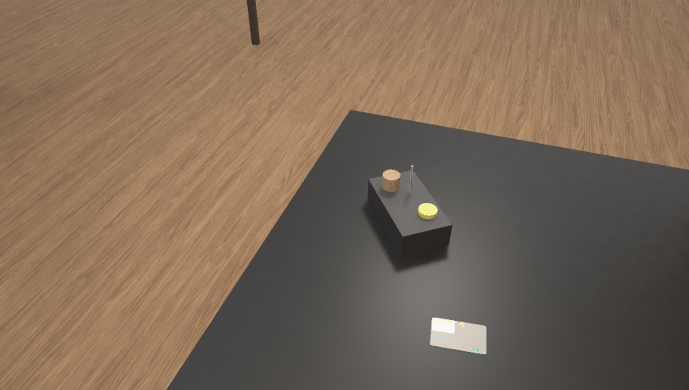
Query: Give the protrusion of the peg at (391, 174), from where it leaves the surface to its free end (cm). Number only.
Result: 2.9
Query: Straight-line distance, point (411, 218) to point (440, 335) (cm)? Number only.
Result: 22.7
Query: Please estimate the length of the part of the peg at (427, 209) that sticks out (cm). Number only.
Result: 0.9
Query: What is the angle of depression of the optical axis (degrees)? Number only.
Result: 40
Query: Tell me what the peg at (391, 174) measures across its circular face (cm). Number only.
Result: 3.4
